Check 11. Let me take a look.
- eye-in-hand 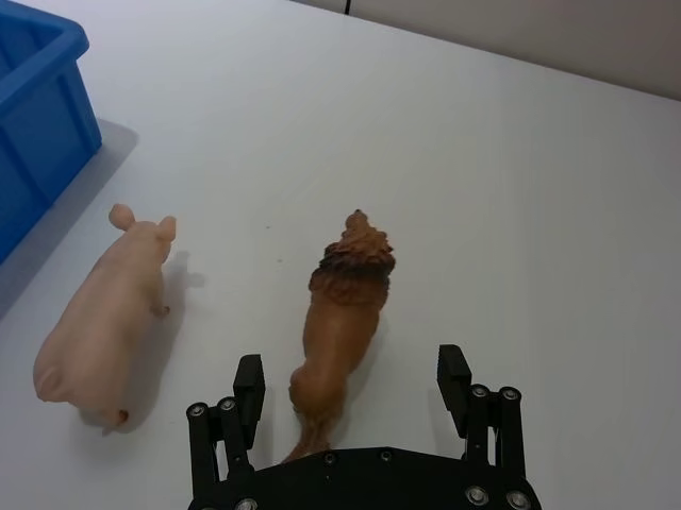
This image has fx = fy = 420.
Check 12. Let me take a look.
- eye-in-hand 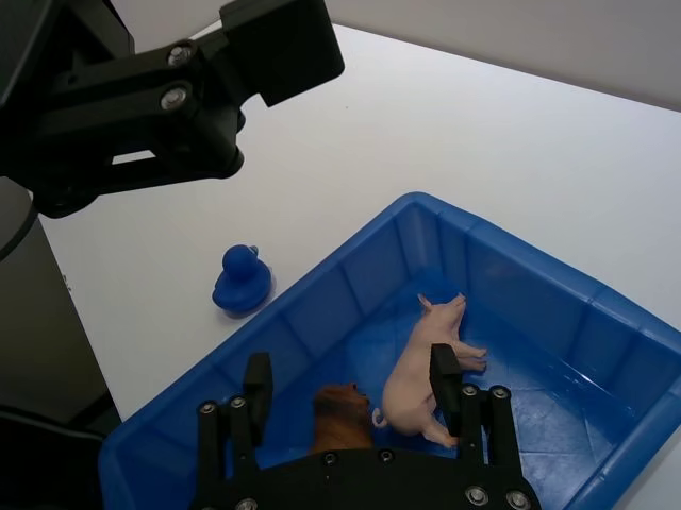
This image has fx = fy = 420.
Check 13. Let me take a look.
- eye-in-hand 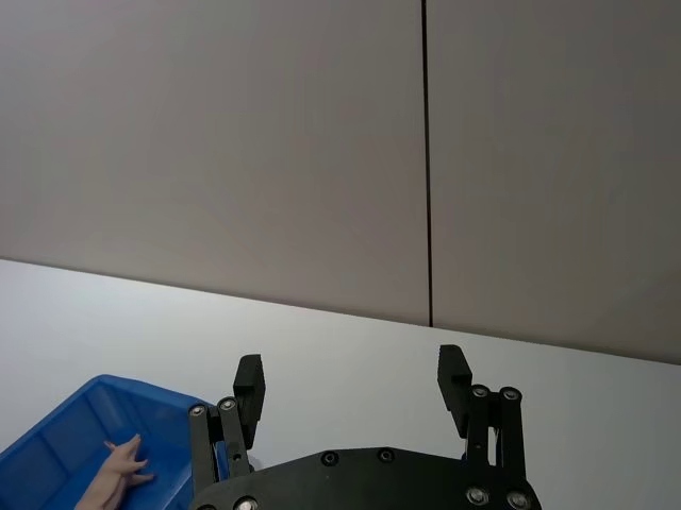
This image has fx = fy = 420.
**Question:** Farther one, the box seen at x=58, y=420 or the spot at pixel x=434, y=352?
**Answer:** the spot at pixel x=434, y=352

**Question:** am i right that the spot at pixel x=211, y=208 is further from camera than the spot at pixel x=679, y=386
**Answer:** yes

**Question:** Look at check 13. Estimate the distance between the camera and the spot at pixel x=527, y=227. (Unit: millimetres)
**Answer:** about 433 mm

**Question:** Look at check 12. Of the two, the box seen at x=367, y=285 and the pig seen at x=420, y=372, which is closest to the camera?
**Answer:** the pig

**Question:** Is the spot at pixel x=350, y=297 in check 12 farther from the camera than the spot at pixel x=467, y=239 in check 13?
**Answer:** no

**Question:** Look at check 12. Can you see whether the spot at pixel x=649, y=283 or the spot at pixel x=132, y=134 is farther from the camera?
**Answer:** the spot at pixel x=649, y=283

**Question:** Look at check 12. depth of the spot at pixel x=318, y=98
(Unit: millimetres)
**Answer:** about 506 mm

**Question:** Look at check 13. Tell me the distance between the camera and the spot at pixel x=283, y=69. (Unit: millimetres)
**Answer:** about 460 mm

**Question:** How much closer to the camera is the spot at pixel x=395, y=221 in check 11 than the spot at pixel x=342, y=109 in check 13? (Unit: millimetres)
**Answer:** 183 mm

